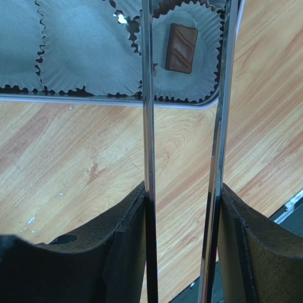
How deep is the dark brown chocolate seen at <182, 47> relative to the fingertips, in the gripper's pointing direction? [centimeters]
11.1
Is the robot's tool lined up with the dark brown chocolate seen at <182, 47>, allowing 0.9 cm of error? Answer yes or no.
no
